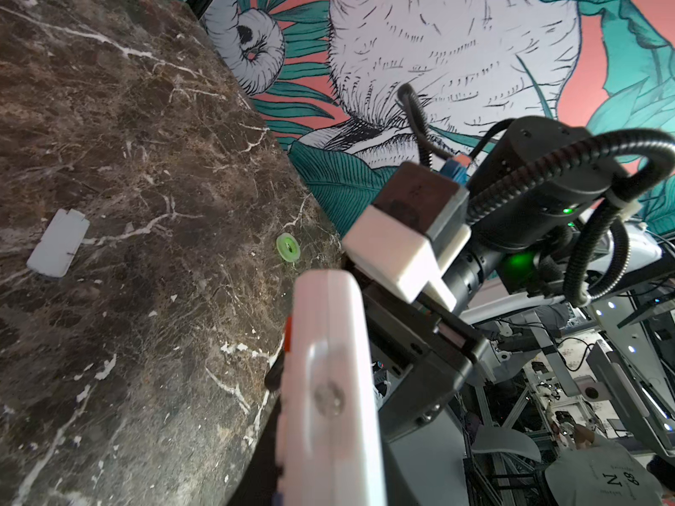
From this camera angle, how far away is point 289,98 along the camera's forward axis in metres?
0.697

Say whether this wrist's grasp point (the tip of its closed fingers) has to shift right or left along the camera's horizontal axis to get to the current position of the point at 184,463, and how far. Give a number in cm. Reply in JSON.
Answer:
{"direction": "left", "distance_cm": 12.9}

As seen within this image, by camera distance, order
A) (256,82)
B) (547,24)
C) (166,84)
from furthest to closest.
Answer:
1. (256,82)
2. (547,24)
3. (166,84)

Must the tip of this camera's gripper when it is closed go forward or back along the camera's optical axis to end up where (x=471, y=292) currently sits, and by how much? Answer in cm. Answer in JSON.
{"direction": "forward", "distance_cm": 11.1}

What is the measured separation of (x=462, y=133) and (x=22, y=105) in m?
0.717

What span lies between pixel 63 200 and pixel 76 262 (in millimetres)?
60

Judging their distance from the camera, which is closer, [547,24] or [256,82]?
[547,24]

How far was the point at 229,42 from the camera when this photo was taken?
0.671 metres

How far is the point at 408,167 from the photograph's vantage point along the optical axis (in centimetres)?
11.8

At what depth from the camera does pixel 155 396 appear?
24.8cm

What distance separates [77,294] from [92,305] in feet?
0.045

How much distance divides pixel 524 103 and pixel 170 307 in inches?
28.78

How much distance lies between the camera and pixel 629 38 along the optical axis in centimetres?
53.2

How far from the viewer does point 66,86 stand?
292mm

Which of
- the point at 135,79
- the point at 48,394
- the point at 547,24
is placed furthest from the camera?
the point at 547,24

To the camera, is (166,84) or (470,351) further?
(166,84)

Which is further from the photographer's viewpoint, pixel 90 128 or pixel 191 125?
pixel 191 125

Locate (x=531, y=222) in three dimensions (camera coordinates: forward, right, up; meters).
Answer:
(0.168, 0.109, 0.017)

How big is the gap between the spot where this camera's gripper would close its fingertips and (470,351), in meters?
0.101

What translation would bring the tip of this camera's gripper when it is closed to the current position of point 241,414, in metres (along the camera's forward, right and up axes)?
(0.217, -0.100, -0.118)

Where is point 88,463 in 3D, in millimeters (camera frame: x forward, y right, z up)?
(197, -179, -141)

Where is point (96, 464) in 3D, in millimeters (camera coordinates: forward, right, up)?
(201, -177, -144)

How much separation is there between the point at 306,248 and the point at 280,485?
0.525 meters

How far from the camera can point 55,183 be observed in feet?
0.809

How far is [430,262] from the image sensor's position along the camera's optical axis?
115mm

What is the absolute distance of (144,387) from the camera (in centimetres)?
24.4

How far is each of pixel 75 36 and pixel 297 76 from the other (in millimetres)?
441
